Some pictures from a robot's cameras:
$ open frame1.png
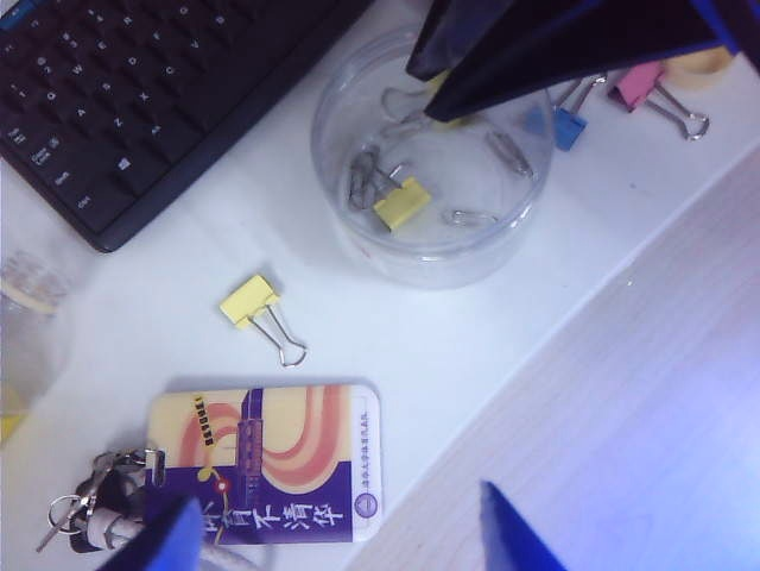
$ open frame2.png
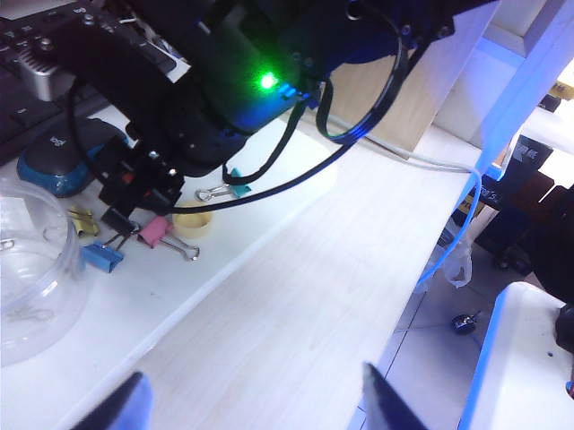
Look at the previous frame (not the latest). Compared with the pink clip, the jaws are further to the left in the image.
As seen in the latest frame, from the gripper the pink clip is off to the left.
